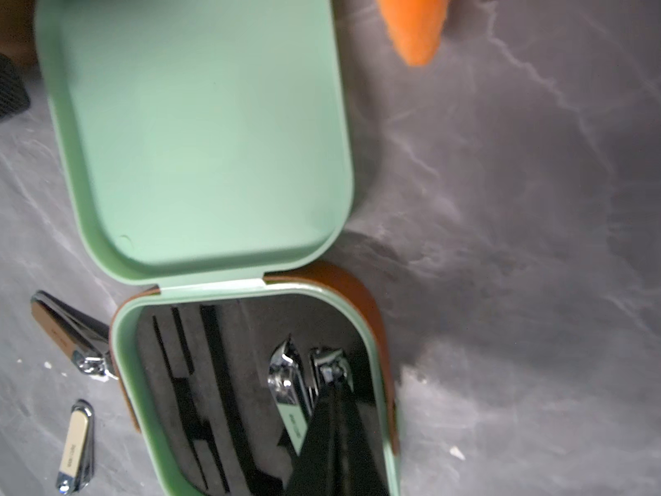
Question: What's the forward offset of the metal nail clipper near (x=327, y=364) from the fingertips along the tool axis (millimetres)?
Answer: 9 millimetres more.

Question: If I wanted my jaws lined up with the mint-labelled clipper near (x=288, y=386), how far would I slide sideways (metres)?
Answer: Best guess: 0.013 metres left.

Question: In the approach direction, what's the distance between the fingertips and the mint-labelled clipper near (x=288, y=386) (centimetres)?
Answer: About 0.8 centimetres along the axis.

